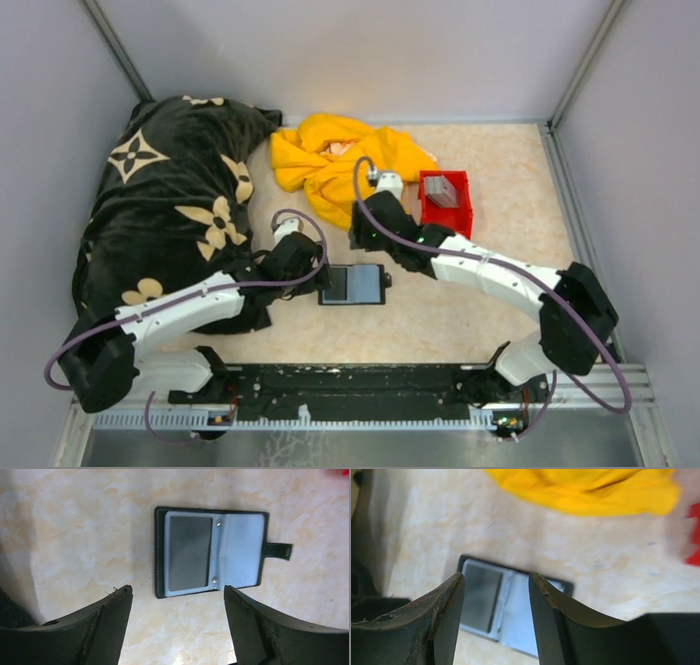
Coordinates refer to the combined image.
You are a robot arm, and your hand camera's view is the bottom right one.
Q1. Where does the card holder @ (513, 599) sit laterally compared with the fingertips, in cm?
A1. 1.8 cm to the right

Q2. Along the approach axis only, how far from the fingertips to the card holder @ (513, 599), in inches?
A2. 1.8 in

